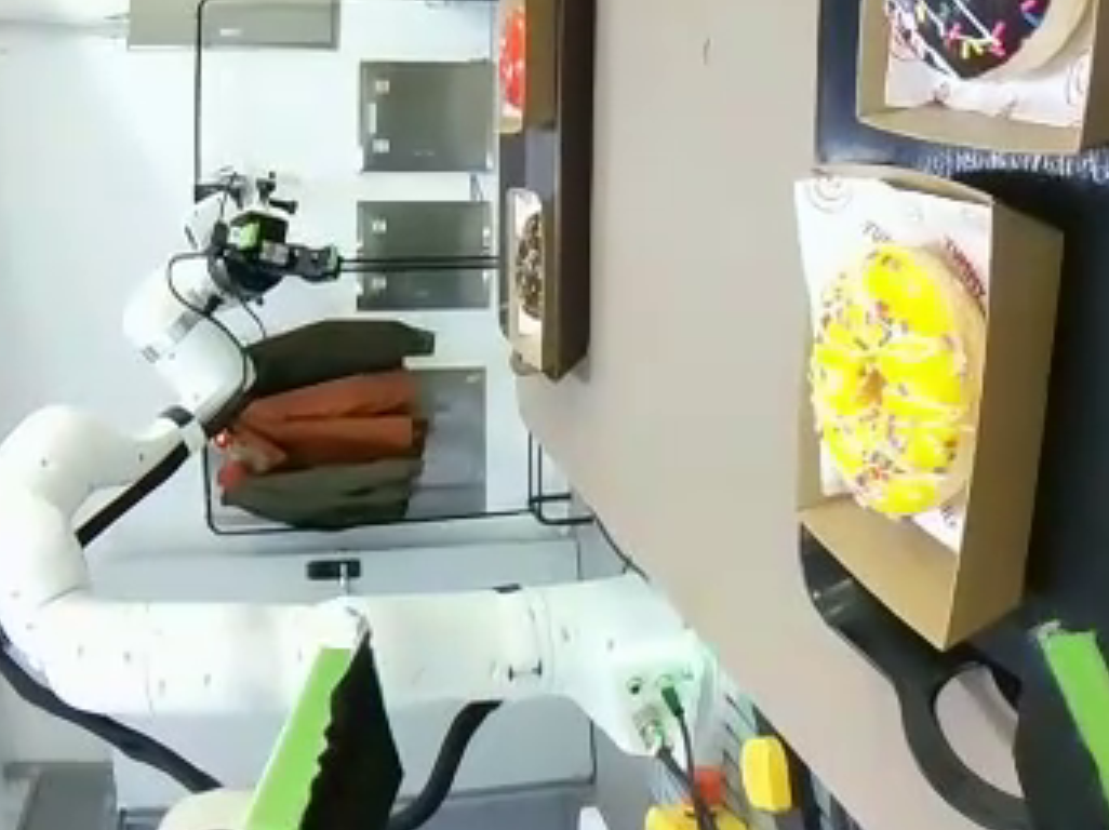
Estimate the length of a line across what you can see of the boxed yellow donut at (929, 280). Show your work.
True span ≈ 15.4 cm
Edges: (927, 176), (927, 640)
Apparent span = 640 − 176 = 464 px
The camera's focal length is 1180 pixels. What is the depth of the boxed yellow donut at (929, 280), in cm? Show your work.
Depth = focal length × true span ÷ apparent span = 1180 × 15.4 ÷ 464 = 39.2 cm
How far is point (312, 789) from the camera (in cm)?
10.9
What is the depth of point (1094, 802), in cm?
10.3
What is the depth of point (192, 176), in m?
3.957
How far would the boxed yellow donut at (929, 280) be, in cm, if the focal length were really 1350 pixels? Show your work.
Depth = focal length × true span ÷ apparent span = 1350 × 15.4 ÷ 464 = 44.8 cm
